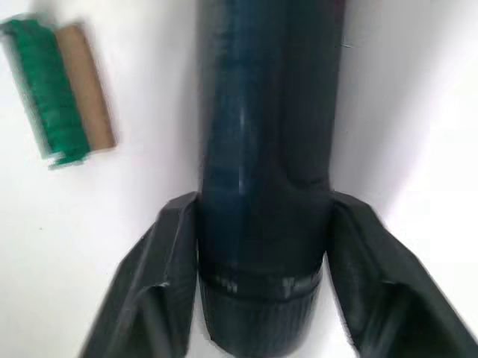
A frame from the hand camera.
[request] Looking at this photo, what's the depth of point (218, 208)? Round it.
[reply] 7 cm
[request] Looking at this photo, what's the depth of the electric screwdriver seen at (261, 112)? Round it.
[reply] 7 cm
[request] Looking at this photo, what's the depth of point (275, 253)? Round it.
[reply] 7 cm
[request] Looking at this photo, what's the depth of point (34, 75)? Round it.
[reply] 9 cm
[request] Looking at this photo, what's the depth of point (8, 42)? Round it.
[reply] 9 cm
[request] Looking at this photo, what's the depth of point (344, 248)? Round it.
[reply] 7 cm
